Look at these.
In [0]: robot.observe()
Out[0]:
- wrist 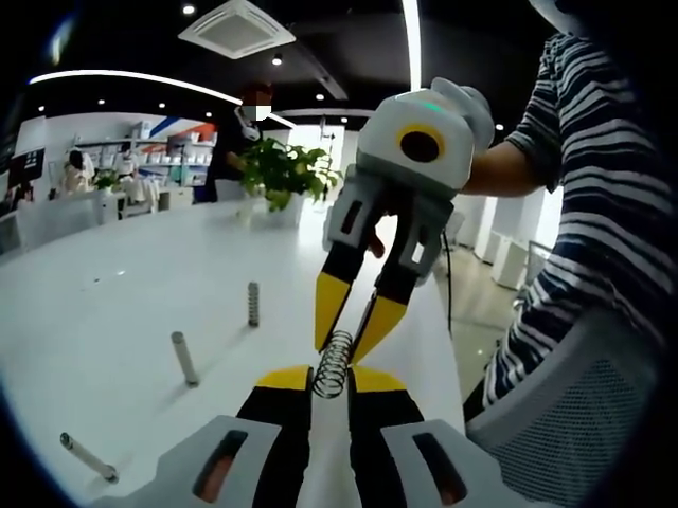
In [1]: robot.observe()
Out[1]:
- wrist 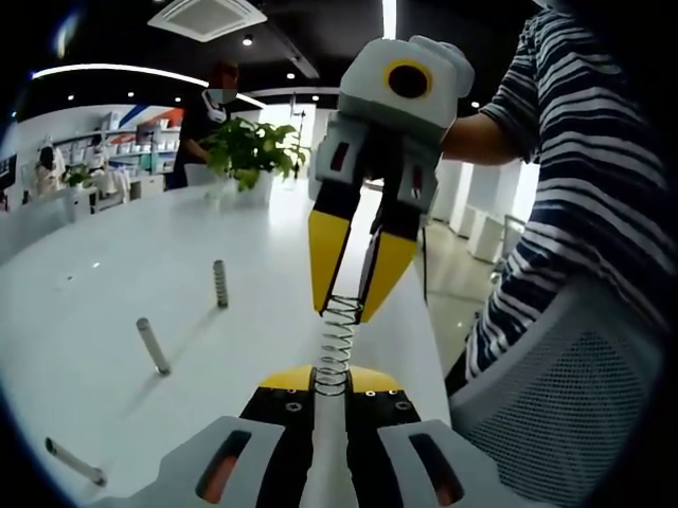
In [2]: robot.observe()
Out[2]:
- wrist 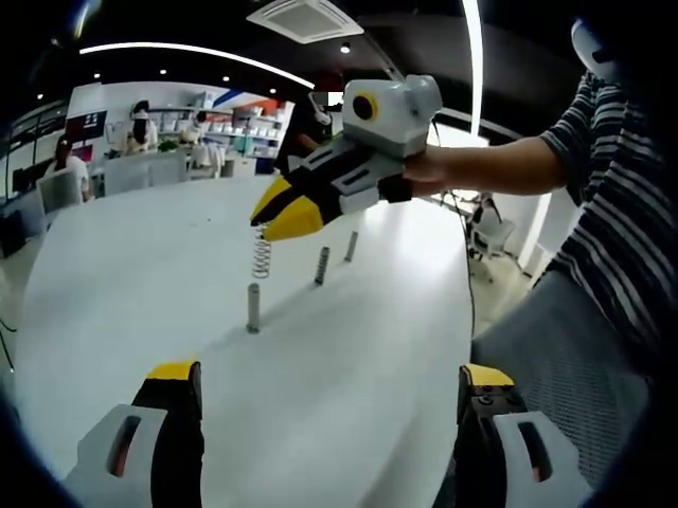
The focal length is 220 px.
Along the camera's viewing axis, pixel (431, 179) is two hundred seven millimetres out.
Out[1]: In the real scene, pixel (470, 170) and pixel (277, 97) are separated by four thousand nine hundred forty-eight millimetres, point to point.
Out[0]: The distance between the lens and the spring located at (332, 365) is one hundred twenty millimetres.
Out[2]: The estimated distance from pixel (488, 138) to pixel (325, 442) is five thousand seven hundred twenty-seven millimetres.
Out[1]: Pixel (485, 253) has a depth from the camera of three thousand one hundred seventy-six millimetres.
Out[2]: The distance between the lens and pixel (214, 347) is one hundred ninety-two millimetres.
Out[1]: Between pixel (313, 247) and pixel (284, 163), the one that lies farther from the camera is pixel (284, 163).
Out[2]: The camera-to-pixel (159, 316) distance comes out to one hundred ninety-eight millimetres.
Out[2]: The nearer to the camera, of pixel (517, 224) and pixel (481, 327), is pixel (481, 327).
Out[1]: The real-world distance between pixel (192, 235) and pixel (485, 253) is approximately three thousand nine hundred fifty-eight millimetres.
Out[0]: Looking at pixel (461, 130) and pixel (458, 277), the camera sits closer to pixel (461, 130).
